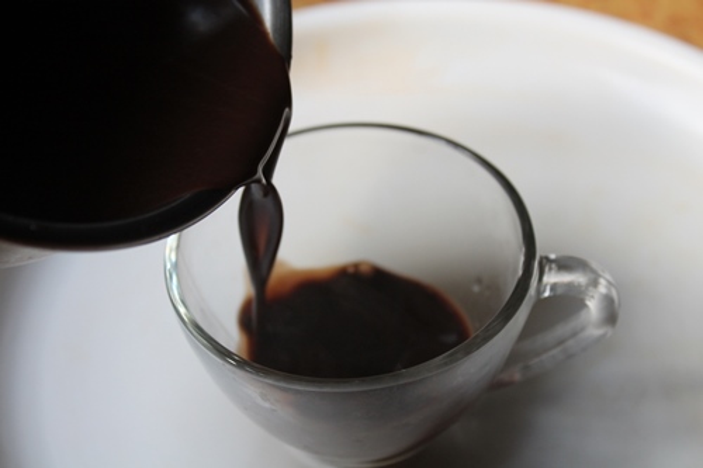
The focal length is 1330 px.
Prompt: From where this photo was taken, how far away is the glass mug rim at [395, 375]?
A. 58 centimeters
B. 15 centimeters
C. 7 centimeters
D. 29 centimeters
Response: D. 29 centimeters

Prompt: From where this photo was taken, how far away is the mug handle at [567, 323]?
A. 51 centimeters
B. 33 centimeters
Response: B. 33 centimeters

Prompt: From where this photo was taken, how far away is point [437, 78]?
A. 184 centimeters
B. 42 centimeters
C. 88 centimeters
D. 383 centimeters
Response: B. 42 centimeters

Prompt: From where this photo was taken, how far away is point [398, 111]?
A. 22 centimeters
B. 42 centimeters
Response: B. 42 centimeters

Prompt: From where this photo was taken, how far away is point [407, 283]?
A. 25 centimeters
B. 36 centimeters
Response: B. 36 centimeters

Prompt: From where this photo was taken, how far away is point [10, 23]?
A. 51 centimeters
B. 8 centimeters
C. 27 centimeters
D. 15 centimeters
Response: C. 27 centimeters

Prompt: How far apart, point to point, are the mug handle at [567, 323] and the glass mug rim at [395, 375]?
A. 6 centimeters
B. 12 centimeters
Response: A. 6 centimeters

